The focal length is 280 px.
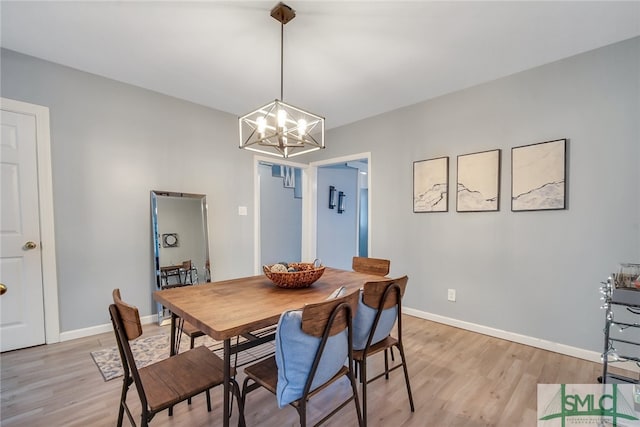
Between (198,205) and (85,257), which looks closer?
(85,257)

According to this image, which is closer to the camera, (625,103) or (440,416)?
(440,416)

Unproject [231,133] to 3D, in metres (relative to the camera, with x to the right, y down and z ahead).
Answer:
(-1.15, -1.04, 3.65)

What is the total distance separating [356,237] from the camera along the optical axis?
5727 millimetres

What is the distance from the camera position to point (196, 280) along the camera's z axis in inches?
128

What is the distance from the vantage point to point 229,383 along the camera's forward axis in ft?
3.93

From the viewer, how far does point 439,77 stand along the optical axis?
2.70m

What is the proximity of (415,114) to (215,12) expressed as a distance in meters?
2.32

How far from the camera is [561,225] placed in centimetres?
236

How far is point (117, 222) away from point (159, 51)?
1.67 meters

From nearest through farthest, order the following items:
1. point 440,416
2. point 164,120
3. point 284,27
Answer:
point 440,416 → point 284,27 → point 164,120

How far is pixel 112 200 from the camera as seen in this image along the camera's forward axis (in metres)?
2.78

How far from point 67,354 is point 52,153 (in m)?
1.72

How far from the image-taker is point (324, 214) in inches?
193

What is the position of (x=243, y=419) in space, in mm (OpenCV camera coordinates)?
(-357, 962, 1310)

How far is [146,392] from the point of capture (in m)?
1.20

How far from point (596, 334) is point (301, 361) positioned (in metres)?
2.55

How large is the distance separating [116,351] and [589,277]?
12.9 feet

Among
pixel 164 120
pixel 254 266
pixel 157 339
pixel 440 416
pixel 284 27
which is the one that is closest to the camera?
pixel 440 416

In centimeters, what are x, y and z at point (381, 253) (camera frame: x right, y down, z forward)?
(79, 52, 362)

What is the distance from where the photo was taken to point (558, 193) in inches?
92.6

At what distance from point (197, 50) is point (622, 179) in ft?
11.3

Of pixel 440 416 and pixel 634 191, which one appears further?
pixel 634 191
